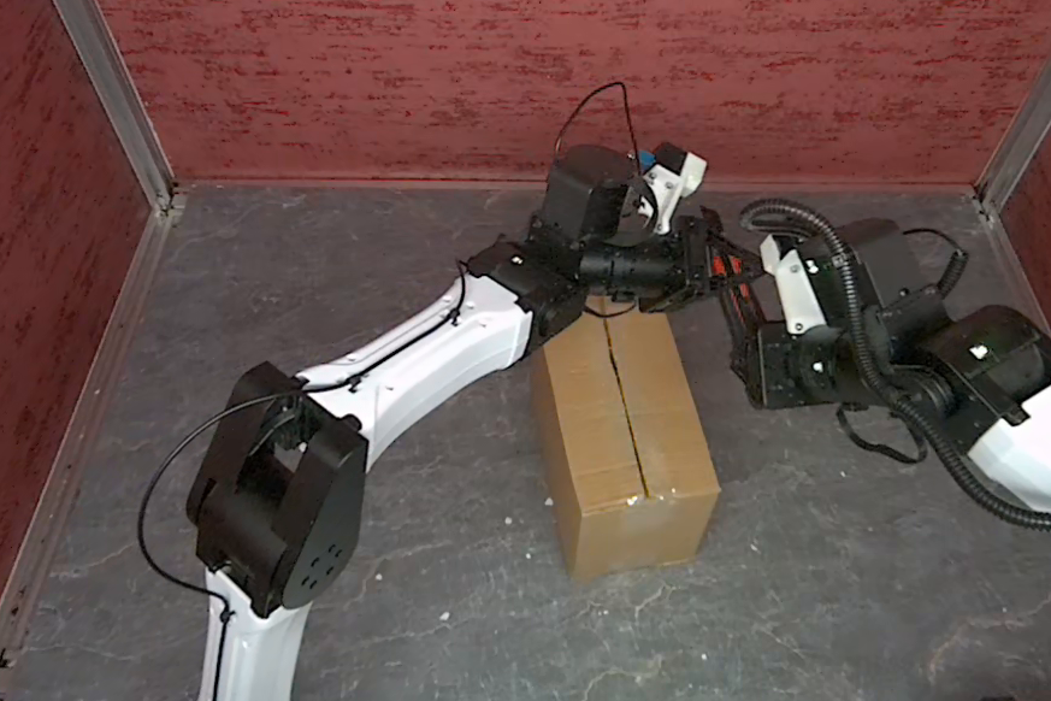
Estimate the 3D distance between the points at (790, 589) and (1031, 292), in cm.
59.4
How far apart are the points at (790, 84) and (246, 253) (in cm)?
74.3
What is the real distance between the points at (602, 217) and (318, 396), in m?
0.27
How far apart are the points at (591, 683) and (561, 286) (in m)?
0.41
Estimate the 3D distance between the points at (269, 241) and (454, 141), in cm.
28.6
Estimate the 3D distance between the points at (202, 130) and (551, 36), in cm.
50.7
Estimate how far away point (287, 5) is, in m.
1.04
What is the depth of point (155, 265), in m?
1.17
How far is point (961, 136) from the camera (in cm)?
120.0
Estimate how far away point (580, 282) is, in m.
0.70
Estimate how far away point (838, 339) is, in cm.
61.4
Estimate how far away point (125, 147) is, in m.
1.18
